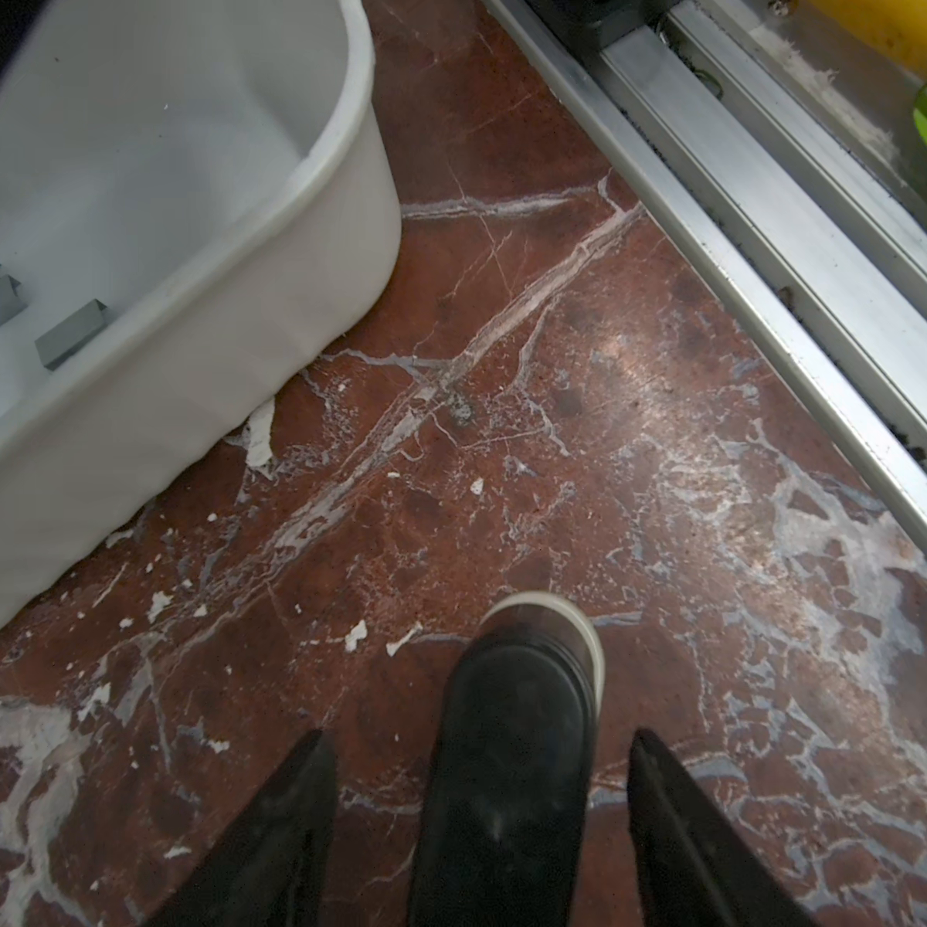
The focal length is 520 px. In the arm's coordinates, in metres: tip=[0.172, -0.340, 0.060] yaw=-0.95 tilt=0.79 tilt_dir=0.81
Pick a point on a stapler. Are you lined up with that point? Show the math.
Stapler: at (517, 802)
Going straight down, the gripper lands at: (477, 762)
Gap right in the image ≈ 0.007 m
Gap up in the image ≈ -0.004 m
Image right, in the arm's axes = (cos(yaw), sin(yaw)) = (cos(-0.95), sin(-0.95)) = (0.582, -0.813)
Image up, in the arm's axes = (-sin(yaw), cos(yaw)) = (0.813, 0.582)
Move = gap right × image right + gap up × image up = 0.007 × (0.582, -0.813) + (-0.004) × (0.813, 0.582) = (0.001, -0.008) m
Target = tip + move = (0.172, -0.340) + (0.001, -0.008) = (0.173, -0.348) m
Distance to move = √(0.001² + (-0.008)²) = 0.008 m
Lined up (within 0.02 m)? 0.008 < 0.02, so yes
